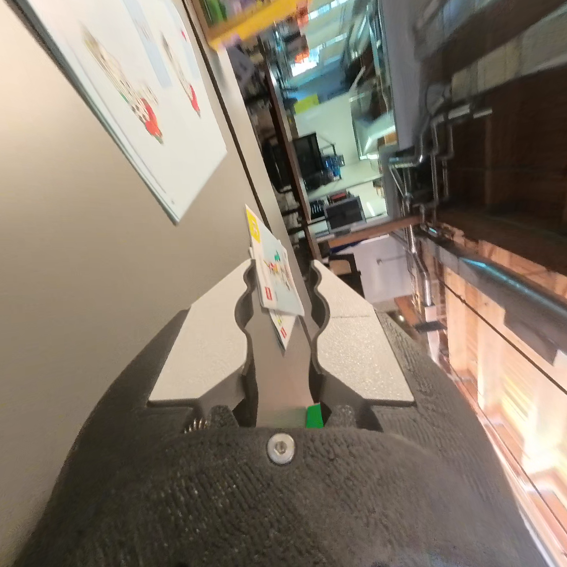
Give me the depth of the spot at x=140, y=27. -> 15.4 centimeters
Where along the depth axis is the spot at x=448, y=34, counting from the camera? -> 283.4 centimeters
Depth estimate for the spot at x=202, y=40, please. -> 28.4 centimeters
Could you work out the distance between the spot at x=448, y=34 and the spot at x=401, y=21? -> 120.9 centimeters
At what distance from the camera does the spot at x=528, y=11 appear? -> 216.8 centimeters
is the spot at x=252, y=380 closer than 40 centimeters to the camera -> Yes
